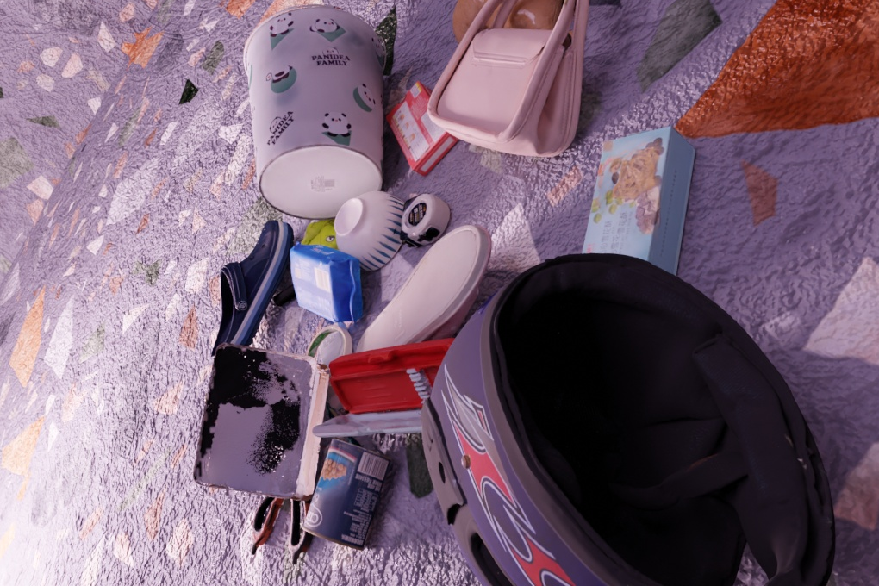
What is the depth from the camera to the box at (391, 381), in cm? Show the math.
Opposite edges: (314, 434), (453, 339)
Physical span parallel to the image plane ≈ 19.0 cm
Span in the image = √((453 - 314)² + (434 - 339)²) = 168 px
Focal length ≈ 790 px
Depth = focal length · physical span / span in the image = 790 · 19.0 / 168 = 89.3 cm
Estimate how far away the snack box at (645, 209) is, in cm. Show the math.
Opposite edges: (668, 126), (641, 259)
Physical span parallel to the image plane ≈ 13.2 cm
Span in the image = √((668 - 641)² + (259 - 126)²) = 136 px
Depth = focal length · physical span / span in the image = 790 · 13.2 / 136 = 76.7 cm
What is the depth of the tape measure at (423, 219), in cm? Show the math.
Opposite edges: (425, 193), (425, 245)
Physical span parallel to the image plane ≈ 6.9 cm
Span in the image = 245 - 193 = 52 px
Depth = focal length · physical span / span in the image = 790 · 6.9 / 52 = 104.8 cm
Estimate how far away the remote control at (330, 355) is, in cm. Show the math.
Opposite edges: (345, 328), (330, 405)
Physical span parallel to the image plane ≈ 10.6 cm
Span in the image = √((345 - 330)² + (405 - 328)²) = 78 px
Depth = focal length · physical span / span in the image = 790 · 10.6 / 78 = 107.4 cm
